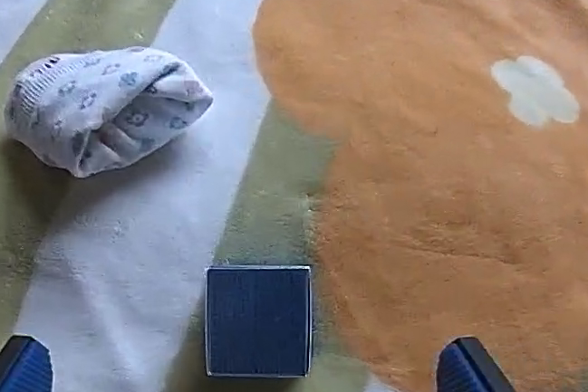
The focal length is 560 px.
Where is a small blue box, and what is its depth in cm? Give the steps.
Position in the image: (256, 310)
Endpoints: (258, 265), (258, 377)
Size in pixels = 377 - 265 = 112 px
Physical size: about 3.7 cm
Depth = focal length * physical size / size in pixels = 560 * 3.7 / 112 = 18.5 cm
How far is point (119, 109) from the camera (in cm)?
20.1
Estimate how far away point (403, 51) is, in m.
0.25
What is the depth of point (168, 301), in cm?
21.3
